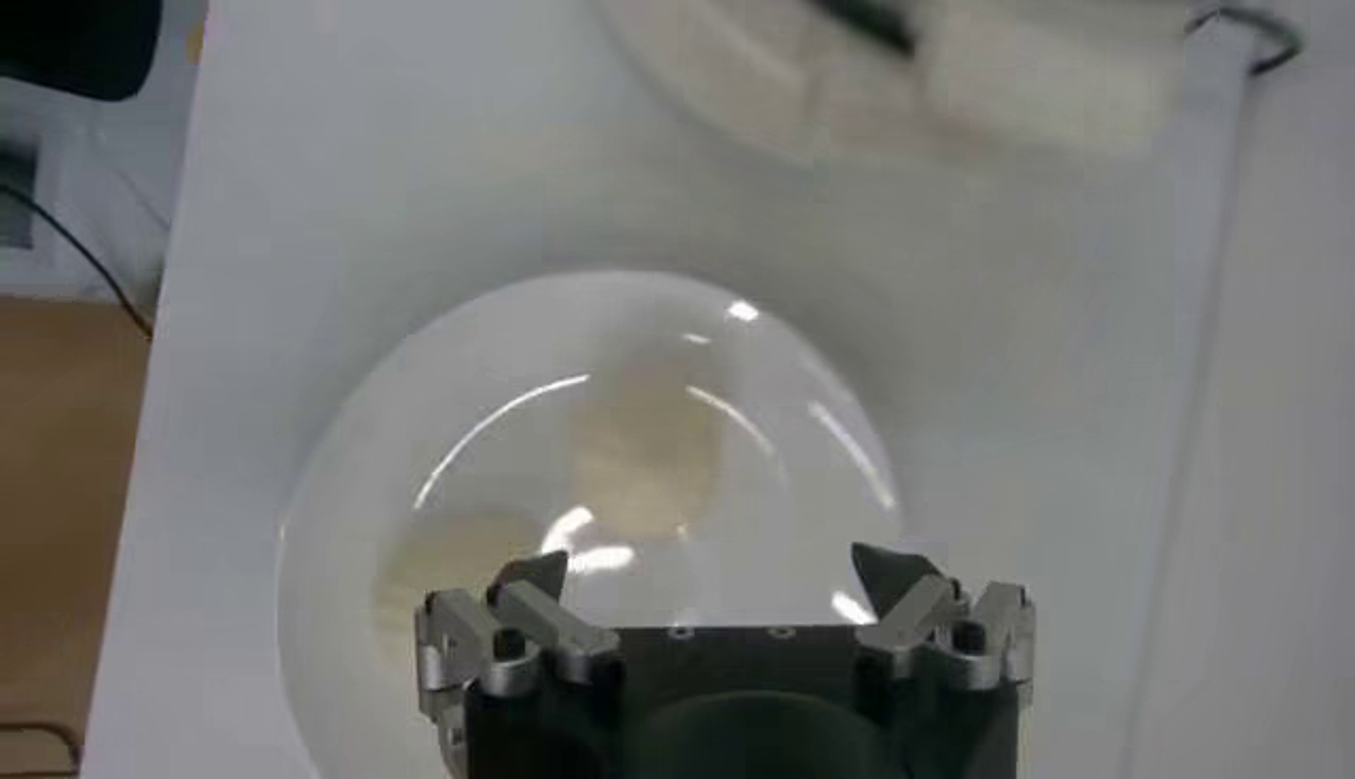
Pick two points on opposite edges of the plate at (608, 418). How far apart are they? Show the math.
Real span ≈ 29.2 cm
Opposite edges: (279, 603), (851, 393)
Span in the image = sqrt((851 - 279)^2 + (603 - 393)^2) = 609 px
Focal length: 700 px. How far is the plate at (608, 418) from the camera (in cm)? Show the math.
Distance from the camera = focal length * real span / span in the image = 700 * 29.2 / 609 = 33.6 cm
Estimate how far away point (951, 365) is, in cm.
41.3
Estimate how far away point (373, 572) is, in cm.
33.2
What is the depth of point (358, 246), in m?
0.33
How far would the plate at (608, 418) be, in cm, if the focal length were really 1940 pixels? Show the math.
Distance from the camera = focal length * real span / span in the image = 1940 * 29.2 / 609 = 93.0 cm
